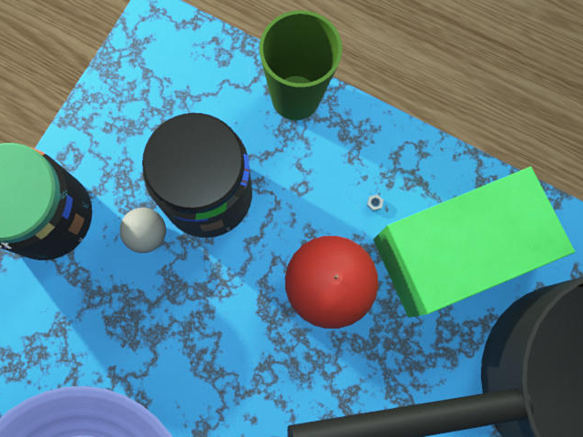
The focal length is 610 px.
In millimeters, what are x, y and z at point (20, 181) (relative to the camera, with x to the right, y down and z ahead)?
(-206, -28, 456)

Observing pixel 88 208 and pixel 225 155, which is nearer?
pixel 225 155

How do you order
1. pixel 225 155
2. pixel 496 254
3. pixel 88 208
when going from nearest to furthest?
pixel 225 155
pixel 496 254
pixel 88 208

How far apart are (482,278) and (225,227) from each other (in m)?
0.21

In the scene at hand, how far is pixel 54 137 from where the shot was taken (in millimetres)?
563

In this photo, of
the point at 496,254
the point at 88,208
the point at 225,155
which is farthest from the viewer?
the point at 88,208

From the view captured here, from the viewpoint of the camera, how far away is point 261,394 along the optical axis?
52.4cm

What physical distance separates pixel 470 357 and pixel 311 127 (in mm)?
247

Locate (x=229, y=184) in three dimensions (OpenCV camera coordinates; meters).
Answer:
(-0.046, -0.025, 0.448)

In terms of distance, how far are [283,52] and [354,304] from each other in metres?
0.23

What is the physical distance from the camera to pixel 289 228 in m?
0.55

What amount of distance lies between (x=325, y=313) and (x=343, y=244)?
2.23 inches

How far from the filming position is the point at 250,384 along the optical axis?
1.723ft

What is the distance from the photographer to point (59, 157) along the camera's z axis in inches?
22.01

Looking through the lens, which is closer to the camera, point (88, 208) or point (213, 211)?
point (213, 211)

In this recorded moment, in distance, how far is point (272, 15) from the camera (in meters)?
1.63

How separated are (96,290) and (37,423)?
0.390ft

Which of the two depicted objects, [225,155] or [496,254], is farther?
[496,254]

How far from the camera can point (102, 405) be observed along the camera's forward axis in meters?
0.50

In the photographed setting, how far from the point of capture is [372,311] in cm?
54.1

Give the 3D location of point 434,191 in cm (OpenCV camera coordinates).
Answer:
(13.0, -2.4, 56.4)

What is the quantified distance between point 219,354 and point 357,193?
18.9 centimetres

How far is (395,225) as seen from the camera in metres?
0.48
